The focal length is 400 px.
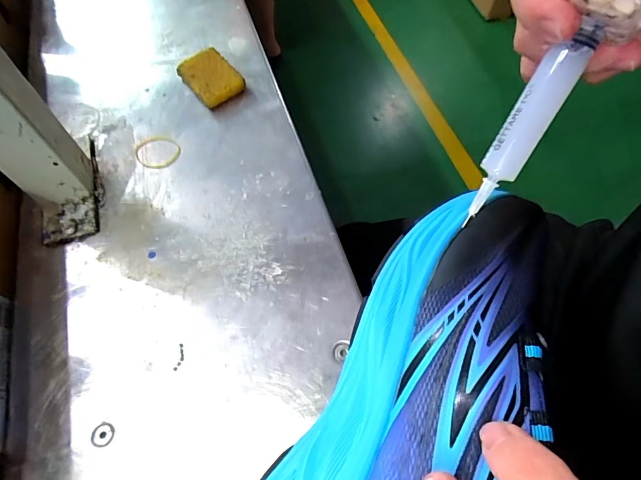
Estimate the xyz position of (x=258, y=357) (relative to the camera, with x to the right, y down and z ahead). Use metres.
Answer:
(-0.040, 0.077, 0.260)

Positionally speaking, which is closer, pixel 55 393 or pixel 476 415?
pixel 476 415

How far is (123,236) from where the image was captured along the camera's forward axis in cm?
30.8

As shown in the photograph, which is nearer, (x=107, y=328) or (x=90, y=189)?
(x=107, y=328)

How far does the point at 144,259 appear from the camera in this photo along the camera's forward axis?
296 mm

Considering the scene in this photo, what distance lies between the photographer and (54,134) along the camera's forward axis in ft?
0.93

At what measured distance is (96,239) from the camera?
1.004 feet

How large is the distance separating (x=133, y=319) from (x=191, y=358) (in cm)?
5.2

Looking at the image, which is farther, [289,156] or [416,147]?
[416,147]

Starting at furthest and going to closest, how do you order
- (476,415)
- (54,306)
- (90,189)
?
1. (90,189)
2. (54,306)
3. (476,415)

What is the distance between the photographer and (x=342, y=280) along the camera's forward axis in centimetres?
27.9

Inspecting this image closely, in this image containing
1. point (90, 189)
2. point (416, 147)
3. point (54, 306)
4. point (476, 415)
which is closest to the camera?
point (476, 415)

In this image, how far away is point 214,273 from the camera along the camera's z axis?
289 mm

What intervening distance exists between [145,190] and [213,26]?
209 mm

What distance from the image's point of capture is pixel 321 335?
0.26 metres

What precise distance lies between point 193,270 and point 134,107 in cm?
18.4

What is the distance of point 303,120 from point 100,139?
898 millimetres

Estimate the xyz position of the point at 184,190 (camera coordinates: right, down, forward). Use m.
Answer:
(-0.111, -0.041, 0.323)

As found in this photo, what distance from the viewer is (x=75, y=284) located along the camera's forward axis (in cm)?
28.9

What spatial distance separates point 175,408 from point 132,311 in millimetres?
74

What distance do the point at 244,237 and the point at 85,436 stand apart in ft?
0.52

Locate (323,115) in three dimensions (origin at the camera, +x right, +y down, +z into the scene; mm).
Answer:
(11, -391, 1247)

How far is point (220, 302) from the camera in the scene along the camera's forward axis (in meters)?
0.28
